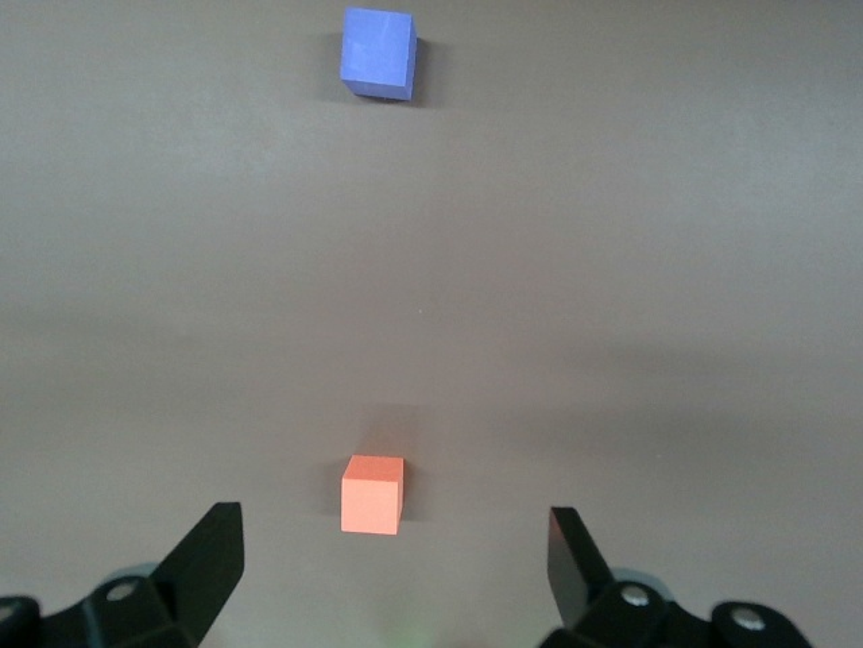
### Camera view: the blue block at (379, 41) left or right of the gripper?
Left, no doubt.

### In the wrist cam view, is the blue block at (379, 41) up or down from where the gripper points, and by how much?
Shift 277 mm up to line up.

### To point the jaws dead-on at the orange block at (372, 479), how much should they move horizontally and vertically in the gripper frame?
Shift 52 mm left and 151 mm down.

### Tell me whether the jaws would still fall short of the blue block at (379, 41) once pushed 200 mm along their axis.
Yes.

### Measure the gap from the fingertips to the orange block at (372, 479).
414 mm from the fingertips.

